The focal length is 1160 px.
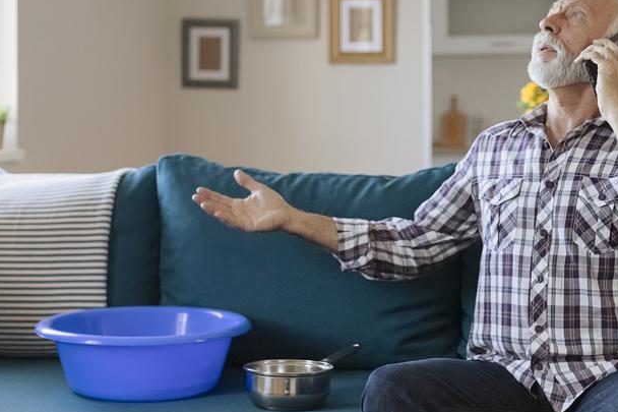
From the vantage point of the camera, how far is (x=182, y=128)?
5.75 m

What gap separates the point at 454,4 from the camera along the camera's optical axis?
282 inches

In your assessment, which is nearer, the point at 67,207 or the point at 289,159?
the point at 67,207

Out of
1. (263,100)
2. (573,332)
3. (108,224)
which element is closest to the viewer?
(573,332)

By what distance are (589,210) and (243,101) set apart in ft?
12.3

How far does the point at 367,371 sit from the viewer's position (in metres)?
2.41

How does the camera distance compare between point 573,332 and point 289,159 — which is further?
point 289,159

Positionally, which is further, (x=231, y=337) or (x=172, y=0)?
(x=172, y=0)

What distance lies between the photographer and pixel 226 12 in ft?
18.5

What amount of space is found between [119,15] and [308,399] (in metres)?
3.42

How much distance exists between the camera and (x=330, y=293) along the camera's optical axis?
2394 millimetres

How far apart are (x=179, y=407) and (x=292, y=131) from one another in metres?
3.56

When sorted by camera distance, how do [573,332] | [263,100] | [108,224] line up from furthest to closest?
[263,100]
[108,224]
[573,332]

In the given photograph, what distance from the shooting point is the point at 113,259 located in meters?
2.54

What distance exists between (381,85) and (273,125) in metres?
0.56

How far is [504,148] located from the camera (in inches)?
86.4

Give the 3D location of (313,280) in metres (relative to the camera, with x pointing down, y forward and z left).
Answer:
(0.15, 2.40, -0.01)

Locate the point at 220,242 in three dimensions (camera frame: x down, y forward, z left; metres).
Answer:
(0.08, 2.46, 0.19)

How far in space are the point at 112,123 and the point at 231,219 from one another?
2.98 meters

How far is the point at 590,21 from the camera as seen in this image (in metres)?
2.20

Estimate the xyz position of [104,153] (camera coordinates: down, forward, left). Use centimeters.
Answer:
(-23, 510, 90)

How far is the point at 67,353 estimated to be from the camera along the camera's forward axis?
219 centimetres

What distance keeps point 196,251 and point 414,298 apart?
47cm
